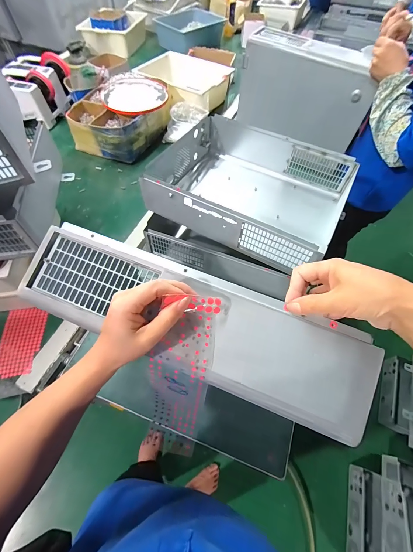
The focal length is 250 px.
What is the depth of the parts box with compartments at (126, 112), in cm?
91.6
